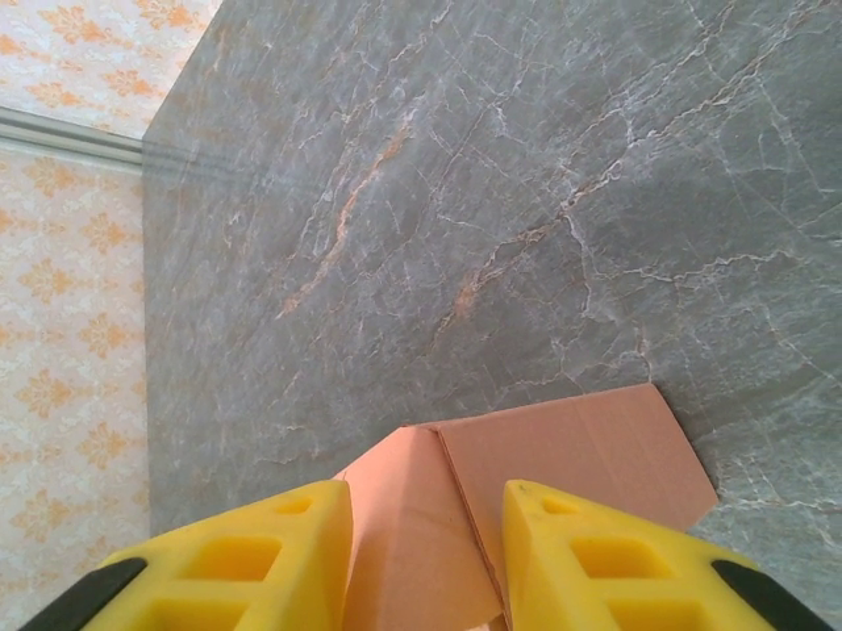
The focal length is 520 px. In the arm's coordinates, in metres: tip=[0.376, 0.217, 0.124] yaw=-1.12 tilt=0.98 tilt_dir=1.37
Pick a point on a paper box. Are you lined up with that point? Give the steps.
Paper box: at (428, 571)
Spot straight below the gripper: (448, 499)
Error right in the picture ≈ 0.003 m
Error up in the picture ≈ -0.010 m
Picture right, in the arm's axes = (cos(yaw), sin(yaw)) = (cos(-1.12), sin(-1.12)) = (0.436, -0.900)
Picture up, in the arm's axes = (-sin(yaw), cos(yaw)) = (0.900, 0.436)
Move = error right × picture right + error up × picture up = 0.003 × (0.436, -0.900) + (-0.010) × (0.900, 0.436) = (-0.008, -0.007) m
Goal = tip + move = (0.376, 0.217) + (-0.008, -0.007) = (0.368, 0.210) m
Length of the move = √((-0.008)² + (-0.007)²) = 0.011 m
Lined up (within 0.02 m)? 0.011 < 0.02, so yes
